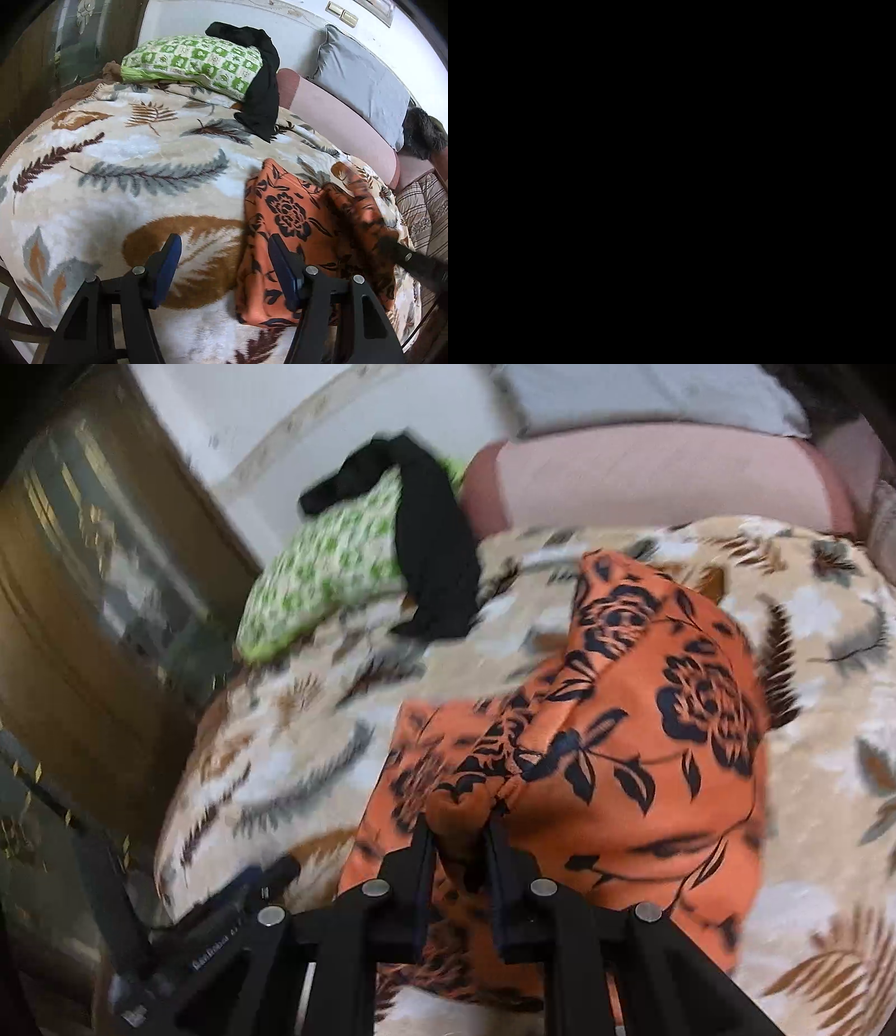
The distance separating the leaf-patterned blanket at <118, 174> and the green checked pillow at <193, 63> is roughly 37.8 centimeters.
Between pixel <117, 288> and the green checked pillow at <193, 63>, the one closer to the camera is pixel <117, 288>.
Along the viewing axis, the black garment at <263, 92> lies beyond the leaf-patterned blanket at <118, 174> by 21.3 centimeters.
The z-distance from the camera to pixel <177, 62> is 36.1 centimeters.
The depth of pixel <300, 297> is 6.1 centimeters.
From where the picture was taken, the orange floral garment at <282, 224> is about 20.9 centimeters away.
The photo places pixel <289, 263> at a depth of 8.1 centimeters.
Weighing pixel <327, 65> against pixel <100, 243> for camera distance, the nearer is pixel <100, 243>.
